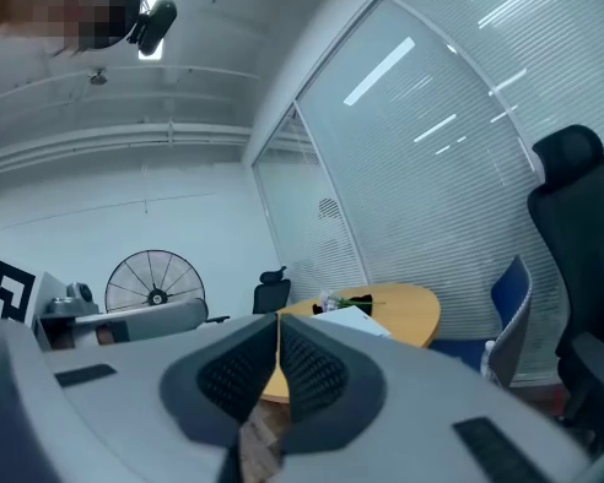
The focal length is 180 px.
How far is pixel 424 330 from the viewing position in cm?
50.1

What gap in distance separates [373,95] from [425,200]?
704mm

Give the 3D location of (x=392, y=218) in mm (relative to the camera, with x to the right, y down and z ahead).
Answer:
(543, -128, 1056)

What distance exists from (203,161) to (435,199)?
255.4cm

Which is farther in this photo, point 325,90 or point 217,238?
point 217,238

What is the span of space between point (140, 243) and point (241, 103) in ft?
7.38

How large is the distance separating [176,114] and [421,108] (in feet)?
9.09

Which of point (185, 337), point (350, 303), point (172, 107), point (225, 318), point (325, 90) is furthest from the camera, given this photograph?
point (172, 107)

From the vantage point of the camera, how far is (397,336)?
533 millimetres

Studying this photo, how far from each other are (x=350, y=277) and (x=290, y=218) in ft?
2.74

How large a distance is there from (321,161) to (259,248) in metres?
1.32

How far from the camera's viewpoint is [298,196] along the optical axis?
1673 millimetres

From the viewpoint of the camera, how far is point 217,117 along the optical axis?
2.15 m

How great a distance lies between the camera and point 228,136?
2.00 metres

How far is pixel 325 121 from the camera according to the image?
122.6cm

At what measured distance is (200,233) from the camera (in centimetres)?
190.8

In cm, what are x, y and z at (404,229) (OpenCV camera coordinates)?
(59.6, -5.9, 101.2)

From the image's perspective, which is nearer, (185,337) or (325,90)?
(185,337)

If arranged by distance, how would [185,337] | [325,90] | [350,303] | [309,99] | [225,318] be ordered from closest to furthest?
[185,337] < [350,303] < [325,90] < [309,99] < [225,318]

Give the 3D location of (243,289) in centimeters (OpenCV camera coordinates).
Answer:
(-65.0, 55.8, 200.5)

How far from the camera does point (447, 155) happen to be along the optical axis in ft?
2.40

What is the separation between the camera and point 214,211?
2.05 metres

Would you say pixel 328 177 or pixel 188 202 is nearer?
pixel 328 177
